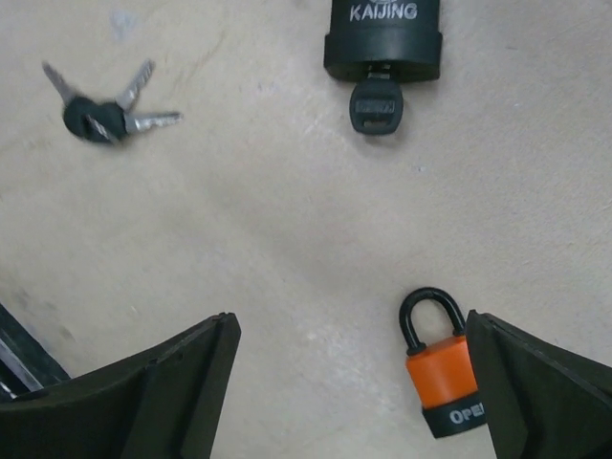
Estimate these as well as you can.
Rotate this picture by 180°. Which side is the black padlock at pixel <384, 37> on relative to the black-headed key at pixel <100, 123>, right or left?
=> left
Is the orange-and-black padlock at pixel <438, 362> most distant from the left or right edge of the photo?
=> left
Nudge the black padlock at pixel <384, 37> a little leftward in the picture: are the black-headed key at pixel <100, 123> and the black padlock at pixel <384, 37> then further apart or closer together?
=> closer together
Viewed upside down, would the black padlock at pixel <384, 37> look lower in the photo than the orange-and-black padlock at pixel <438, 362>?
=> yes
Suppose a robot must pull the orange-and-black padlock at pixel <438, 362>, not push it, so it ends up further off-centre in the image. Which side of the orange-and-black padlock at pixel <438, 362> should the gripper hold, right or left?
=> right
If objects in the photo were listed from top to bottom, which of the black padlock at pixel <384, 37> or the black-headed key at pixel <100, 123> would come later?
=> the black-headed key
